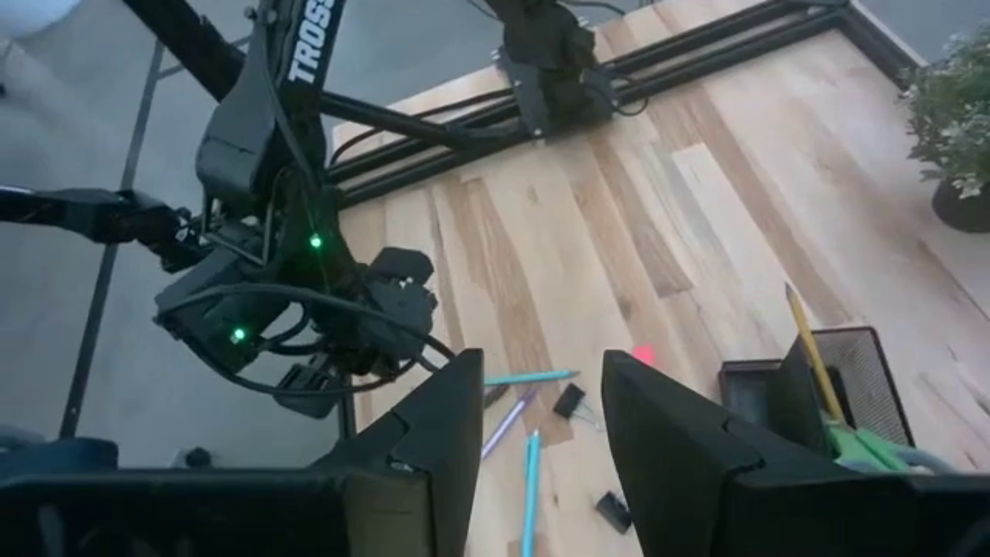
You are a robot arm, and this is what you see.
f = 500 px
Question: What is the fingertip distance to the teal pen @ <534, 438>, in m? Round it. Number only.
Answer: 0.42

